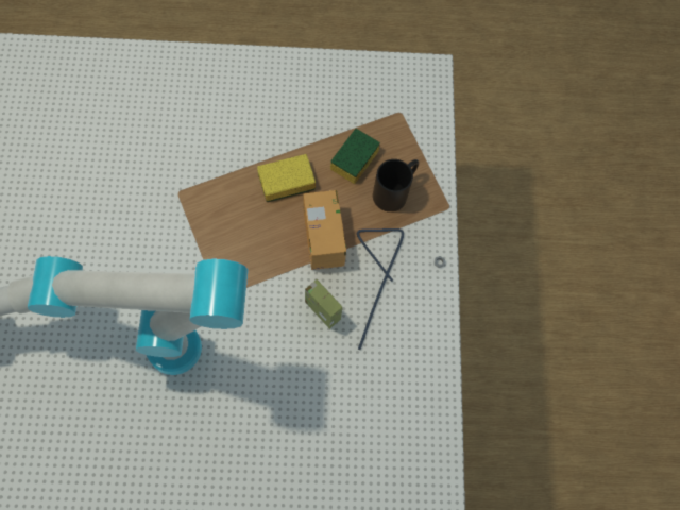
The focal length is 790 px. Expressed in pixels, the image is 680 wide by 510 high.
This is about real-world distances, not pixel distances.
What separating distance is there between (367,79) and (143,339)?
0.749 meters

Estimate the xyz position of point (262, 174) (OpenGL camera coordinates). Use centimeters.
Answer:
(-15.1, 15.7, -155.9)

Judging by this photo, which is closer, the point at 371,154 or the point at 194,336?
the point at 194,336

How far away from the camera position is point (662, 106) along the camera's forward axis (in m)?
2.675

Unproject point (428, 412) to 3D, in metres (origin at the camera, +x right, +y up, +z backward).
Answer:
(0.162, -0.288, -1.448)

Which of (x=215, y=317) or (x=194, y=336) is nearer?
(x=215, y=317)

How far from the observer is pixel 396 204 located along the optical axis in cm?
155.1

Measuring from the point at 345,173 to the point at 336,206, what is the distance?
0.374 feet

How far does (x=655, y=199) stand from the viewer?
2553mm

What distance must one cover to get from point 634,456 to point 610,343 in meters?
0.330

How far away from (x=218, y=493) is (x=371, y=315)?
422 millimetres

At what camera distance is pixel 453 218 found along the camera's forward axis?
1.585 metres

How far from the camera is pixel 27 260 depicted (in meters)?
1.516

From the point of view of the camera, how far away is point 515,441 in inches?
89.21

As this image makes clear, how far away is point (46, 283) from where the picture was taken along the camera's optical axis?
1.276 meters

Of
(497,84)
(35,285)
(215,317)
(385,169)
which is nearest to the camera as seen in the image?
(215,317)

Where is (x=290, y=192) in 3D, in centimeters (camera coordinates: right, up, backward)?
(-9.8, 12.3, -156.8)

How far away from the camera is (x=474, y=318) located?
238.8 cm

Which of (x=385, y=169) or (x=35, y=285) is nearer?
(x=35, y=285)

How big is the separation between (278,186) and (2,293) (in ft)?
1.764

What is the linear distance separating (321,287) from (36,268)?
1.585 feet

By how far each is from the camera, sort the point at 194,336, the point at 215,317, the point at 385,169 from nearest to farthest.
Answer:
1. the point at 215,317
2. the point at 194,336
3. the point at 385,169

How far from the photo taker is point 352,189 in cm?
159.5
